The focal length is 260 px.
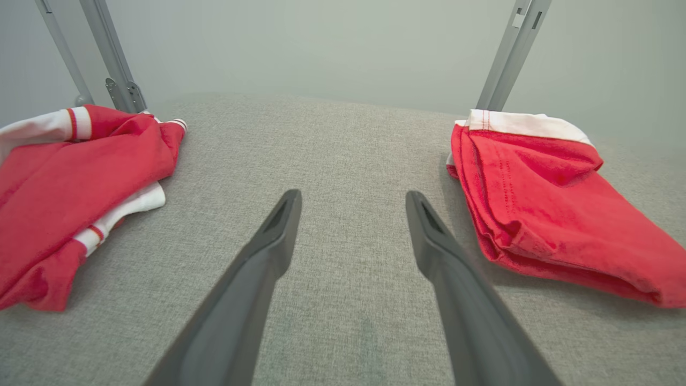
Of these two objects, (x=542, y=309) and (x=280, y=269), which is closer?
(x=280, y=269)

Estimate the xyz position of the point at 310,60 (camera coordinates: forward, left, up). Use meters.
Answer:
(0.654, 0.077, 0.310)

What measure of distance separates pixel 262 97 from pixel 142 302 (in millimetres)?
323

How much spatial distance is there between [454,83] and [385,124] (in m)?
0.42

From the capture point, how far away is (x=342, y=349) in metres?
0.14

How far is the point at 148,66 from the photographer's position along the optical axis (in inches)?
27.71

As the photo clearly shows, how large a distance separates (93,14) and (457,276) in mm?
957

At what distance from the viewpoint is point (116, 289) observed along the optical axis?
6.20 inches

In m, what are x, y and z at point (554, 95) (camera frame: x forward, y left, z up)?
(0.647, -0.541, 0.228)

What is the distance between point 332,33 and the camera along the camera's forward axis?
2.008 feet

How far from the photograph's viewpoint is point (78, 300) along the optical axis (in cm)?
15.1

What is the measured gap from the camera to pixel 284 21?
607 mm

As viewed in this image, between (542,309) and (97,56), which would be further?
(97,56)

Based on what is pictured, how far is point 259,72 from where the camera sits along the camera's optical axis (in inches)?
27.03

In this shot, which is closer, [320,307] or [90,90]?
[320,307]

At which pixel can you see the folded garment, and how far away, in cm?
(541, 209), 17.7 cm

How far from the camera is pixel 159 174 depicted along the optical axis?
8.43 inches

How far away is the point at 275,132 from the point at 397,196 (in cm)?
16.3
